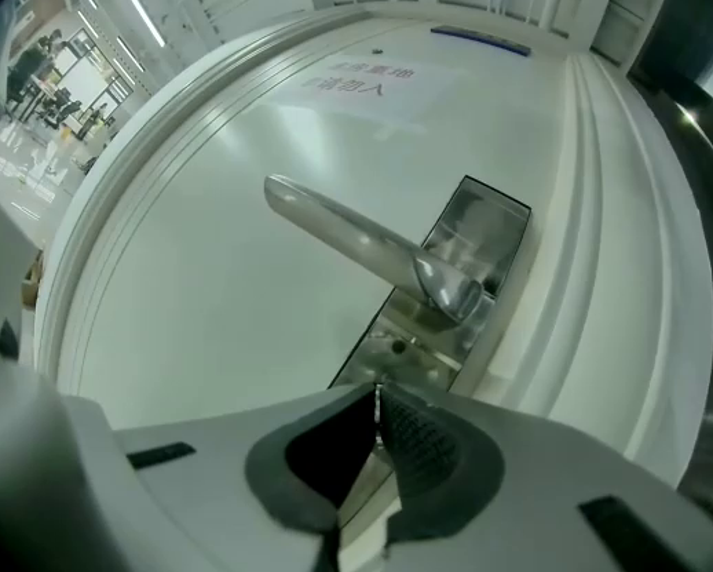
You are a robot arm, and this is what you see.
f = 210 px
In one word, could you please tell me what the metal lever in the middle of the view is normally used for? Opening
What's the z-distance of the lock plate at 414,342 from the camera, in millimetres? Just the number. 125
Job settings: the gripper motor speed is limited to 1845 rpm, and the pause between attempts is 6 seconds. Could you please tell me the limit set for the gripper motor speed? The gripper motor speed is limited to 1845 rpm.
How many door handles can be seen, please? One door handle
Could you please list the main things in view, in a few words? White door, metal handle, paper sign, gripper jaws
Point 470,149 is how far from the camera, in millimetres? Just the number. 175
